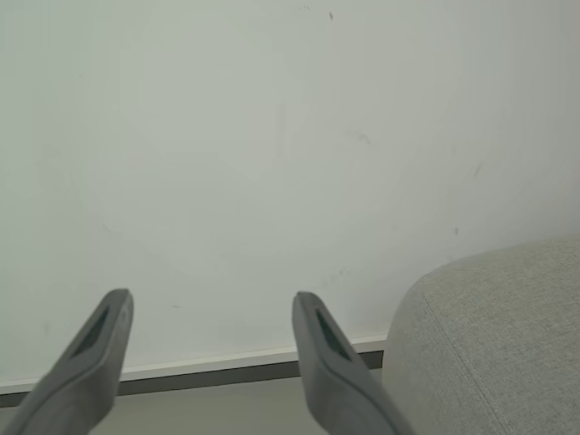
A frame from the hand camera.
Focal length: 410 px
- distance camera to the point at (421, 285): 45.1 centimetres
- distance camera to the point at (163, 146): 61.8 centimetres
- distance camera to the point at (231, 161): 63.1 centimetres
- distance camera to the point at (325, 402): 8.1 centimetres
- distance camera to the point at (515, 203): 67.1 centimetres
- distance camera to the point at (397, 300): 72.6 centimetres
